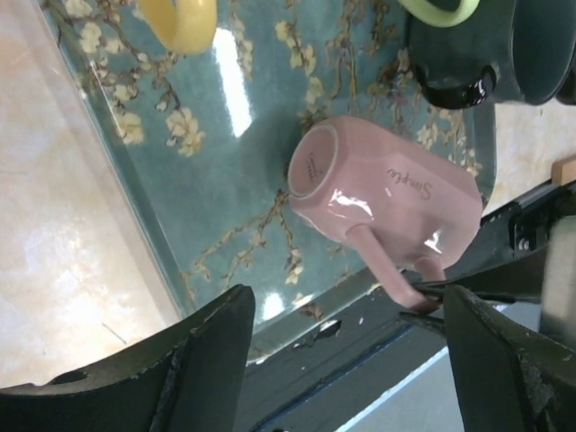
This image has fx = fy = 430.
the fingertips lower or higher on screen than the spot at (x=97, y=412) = higher
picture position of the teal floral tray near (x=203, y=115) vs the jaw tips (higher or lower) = higher
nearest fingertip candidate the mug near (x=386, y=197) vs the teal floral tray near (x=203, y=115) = mug
